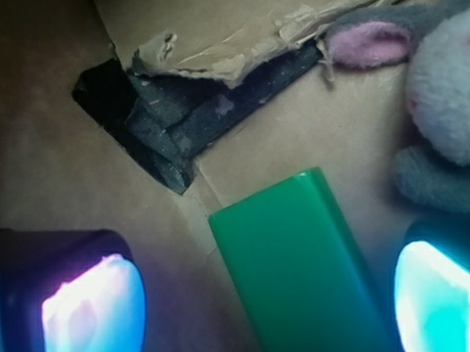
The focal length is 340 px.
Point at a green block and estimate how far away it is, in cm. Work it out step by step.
Pixel: (290, 251)
Opposite edges: (248, 316), (363, 265)
Apparent size = √((363 − 248)² + (316 − 265)²) = 126 px
Actual size ≈ 3.0 cm
Distance = focal length × actual size ÷ apparent size = 340 × 3.0 ÷ 126 = 8.1 cm
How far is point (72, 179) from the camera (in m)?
0.085
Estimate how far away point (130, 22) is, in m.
0.109
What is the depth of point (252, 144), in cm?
9.7
